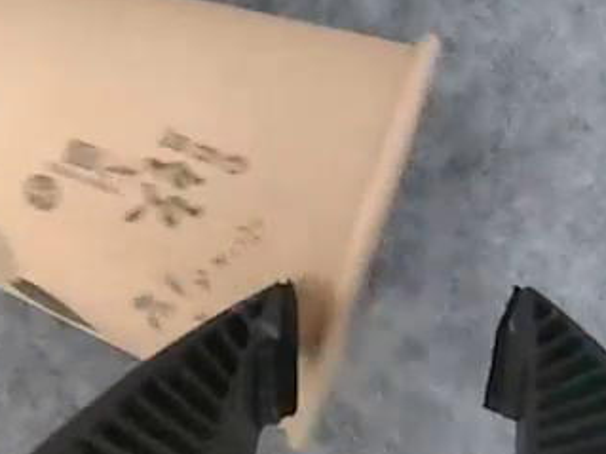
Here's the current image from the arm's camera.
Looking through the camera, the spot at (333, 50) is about 0.143 m away.
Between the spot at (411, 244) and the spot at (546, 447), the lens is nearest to the spot at (546, 447).
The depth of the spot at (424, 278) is 0.188 m.
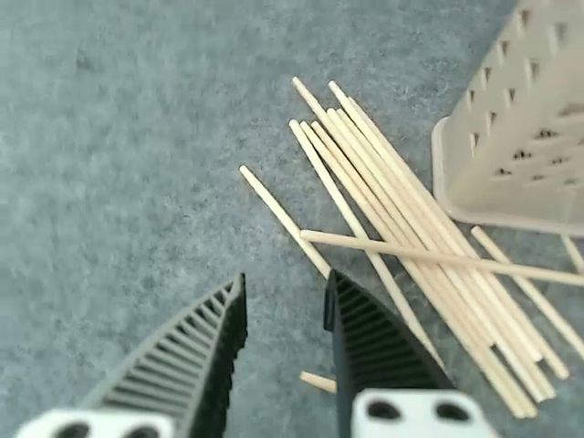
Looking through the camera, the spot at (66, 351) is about 0.197 m away.
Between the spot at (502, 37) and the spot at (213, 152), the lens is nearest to the spot at (502, 37).
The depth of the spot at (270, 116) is 0.251 m.
